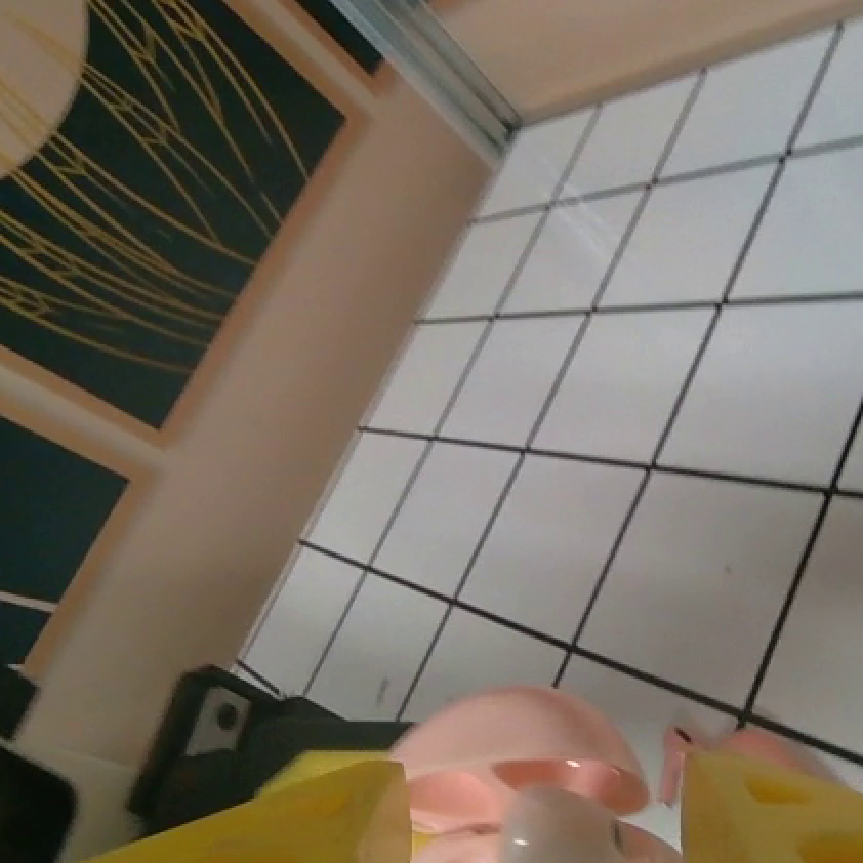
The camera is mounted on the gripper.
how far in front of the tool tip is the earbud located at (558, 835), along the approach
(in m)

0.009

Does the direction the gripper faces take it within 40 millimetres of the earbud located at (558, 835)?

Yes.

